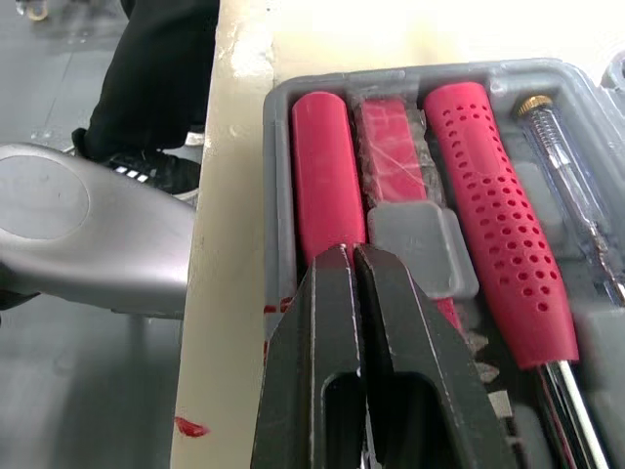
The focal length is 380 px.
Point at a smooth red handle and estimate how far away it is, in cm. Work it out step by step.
Position in the image: (327, 166)
Endpoints: (295, 181), (356, 171)
Apparent size = √((356 − 295)² + (181 − 171)²) = 62 px
Actual size ≈ 1.9 cm
Distance from the camera = focal length × actual size ÷ apparent size = 380 × 1.9 ÷ 62 = 11.6 cm
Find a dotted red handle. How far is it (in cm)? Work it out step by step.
Position in the image: (488, 225)
Endpoints: (466, 238), (534, 214)
Apparent size = √((534 − 466)² + (238 − 214)²) = 72 px
Actual size ≈ 2.0 cm
Distance from the camera = focal length × actual size ÷ apparent size = 380 × 2.0 ÷ 72 = 10.6 cm
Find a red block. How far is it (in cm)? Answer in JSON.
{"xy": [391, 161], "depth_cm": 11.7}
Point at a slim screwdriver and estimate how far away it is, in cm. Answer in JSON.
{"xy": [566, 187], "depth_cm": 11.5}
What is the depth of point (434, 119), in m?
0.130
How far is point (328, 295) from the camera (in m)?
0.071
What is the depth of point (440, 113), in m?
0.129
